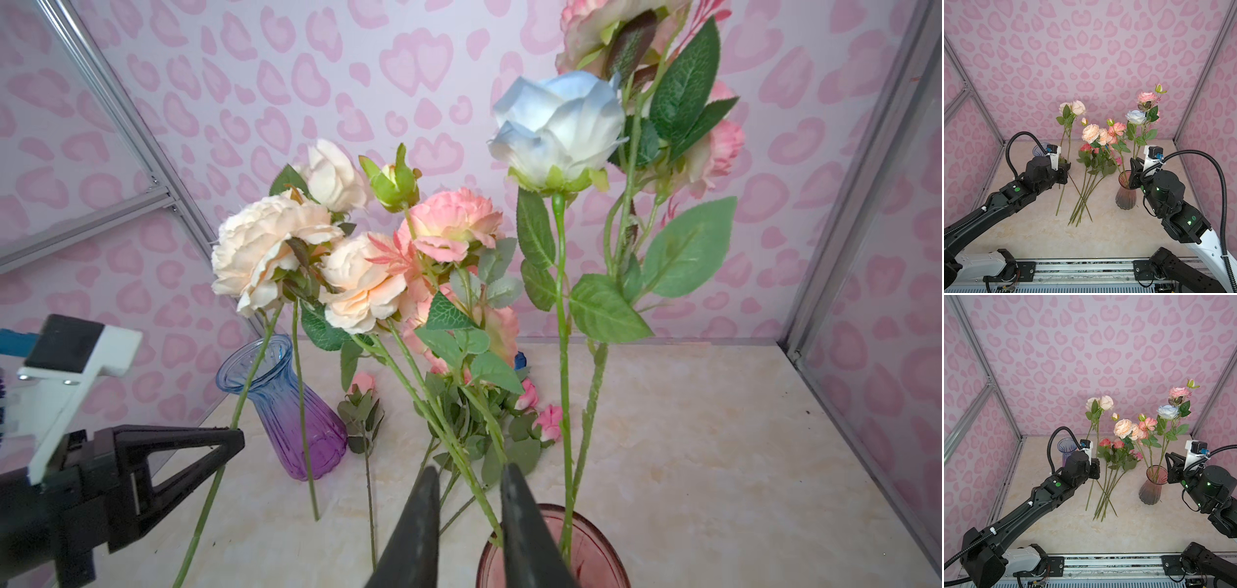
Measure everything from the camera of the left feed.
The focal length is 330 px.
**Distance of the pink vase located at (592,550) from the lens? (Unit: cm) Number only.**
22.9

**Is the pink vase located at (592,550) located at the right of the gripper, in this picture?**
yes

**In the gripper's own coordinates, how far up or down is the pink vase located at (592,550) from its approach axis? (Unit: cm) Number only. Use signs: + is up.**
-16.4

